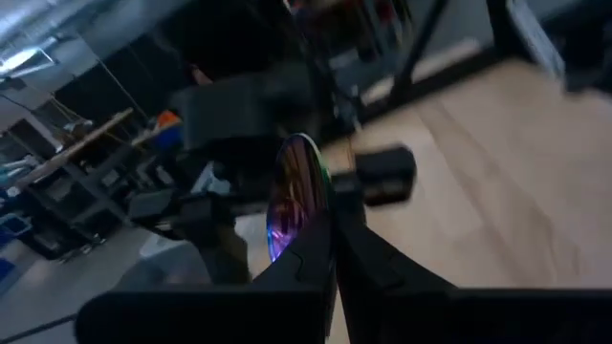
pixel column 560, row 263 range from camera	10.3 inches
pixel column 147, row 66 range from camera	165.3 inches
pixel column 552, row 18 range from camera	21.8 inches
pixel column 302, row 278 range from camera	2.4 inches
